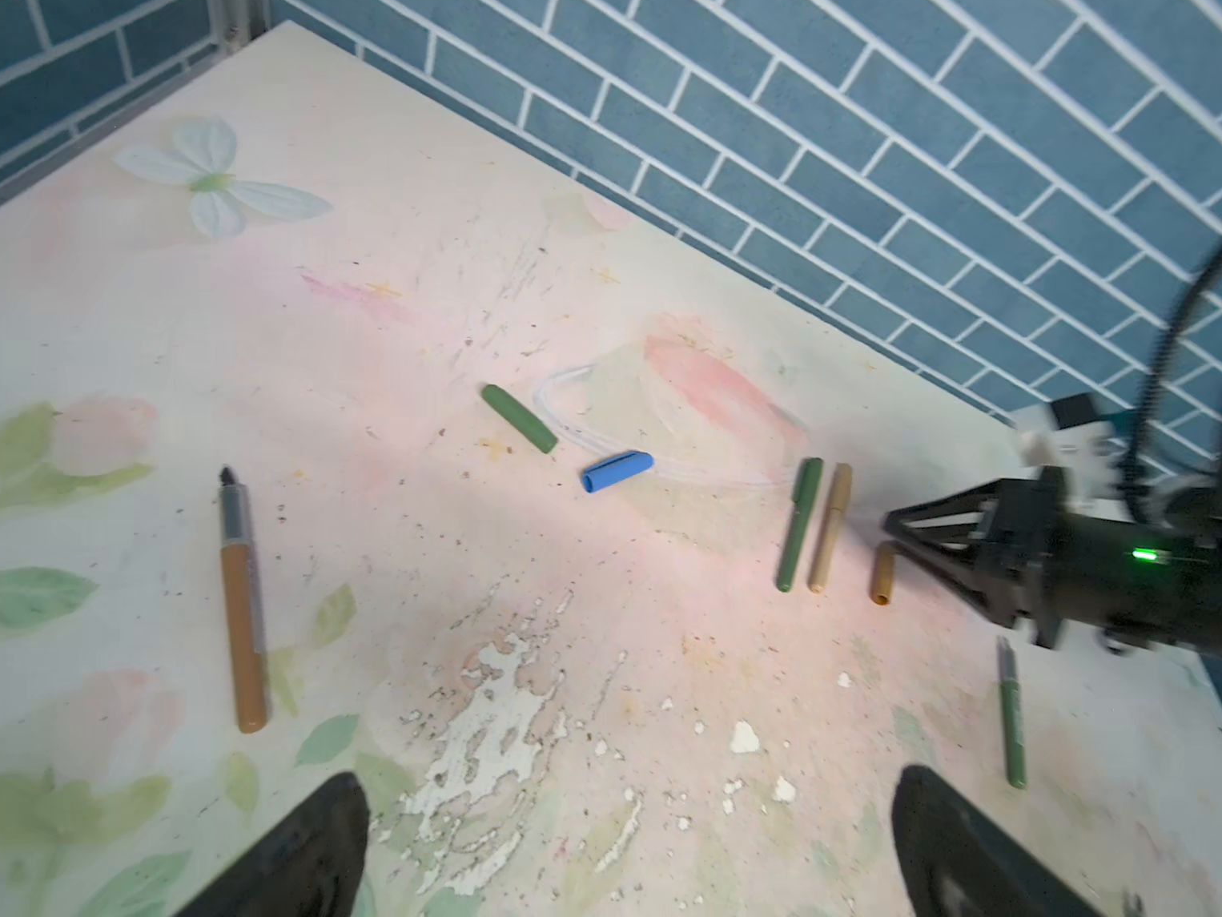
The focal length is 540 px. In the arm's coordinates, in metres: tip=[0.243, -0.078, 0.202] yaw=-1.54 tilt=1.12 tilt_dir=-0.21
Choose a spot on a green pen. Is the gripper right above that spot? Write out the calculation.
Green pen: at (809, 478)
Where the gripper would land: (424, 844)
Error right in the picture ≈ 0.269 m
Error up in the picture ≈ 0.249 m
Picture right, in the arm's axes = (cos(yaw), sin(yaw)) = (cos(-1.54), sin(-1.54)) = (0.031, -1.000)
Picture up, in the arm's axes = (-sin(yaw), cos(yaw)) = (1.000, 0.031)
Move = error right × picture right + error up × picture up = 0.269 × (0.031, -1.000) + 0.249 × (1.000, 0.031) = (0.257, -0.261) m
Target = tip + move = (0.243, -0.078) + (0.257, -0.261) = (0.500, -0.339) m
Length of the move = √(0.257² + (-0.261)²) = 0.366 m
Lined up (within 0.02 m)? 0.366 ≥ 0.02, so no
